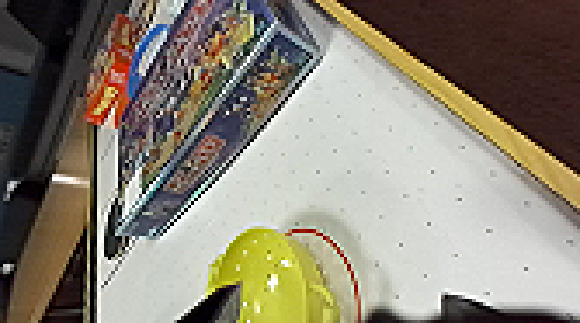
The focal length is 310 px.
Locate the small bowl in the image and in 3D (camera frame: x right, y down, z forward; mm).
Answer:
[269, 279], at (-20, 112, 299)

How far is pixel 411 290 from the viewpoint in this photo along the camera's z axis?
0.708 feet

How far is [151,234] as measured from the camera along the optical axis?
50.7cm

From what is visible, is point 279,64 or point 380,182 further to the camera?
point 279,64

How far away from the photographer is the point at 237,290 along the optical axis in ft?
0.356

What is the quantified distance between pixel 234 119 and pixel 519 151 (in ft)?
0.887

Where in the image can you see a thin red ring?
(338,258)

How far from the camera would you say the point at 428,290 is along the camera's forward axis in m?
0.207

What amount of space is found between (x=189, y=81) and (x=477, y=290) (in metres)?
0.379

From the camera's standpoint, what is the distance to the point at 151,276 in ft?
1.722

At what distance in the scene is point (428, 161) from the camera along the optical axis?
225 millimetres

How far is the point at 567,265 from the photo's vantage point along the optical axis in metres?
0.161

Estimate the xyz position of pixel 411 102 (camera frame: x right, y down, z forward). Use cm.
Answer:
(9.5, -4.6, 24.6)

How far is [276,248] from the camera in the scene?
0.939 feet

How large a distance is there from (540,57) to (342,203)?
0.886 m

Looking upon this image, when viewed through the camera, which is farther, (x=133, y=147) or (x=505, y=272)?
(x=133, y=147)

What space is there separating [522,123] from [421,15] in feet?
1.758

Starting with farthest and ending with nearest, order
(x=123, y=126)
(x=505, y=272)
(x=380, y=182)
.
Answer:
(x=123, y=126), (x=380, y=182), (x=505, y=272)

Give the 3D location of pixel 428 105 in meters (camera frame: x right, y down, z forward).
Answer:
(0.104, -0.042, 0.234)
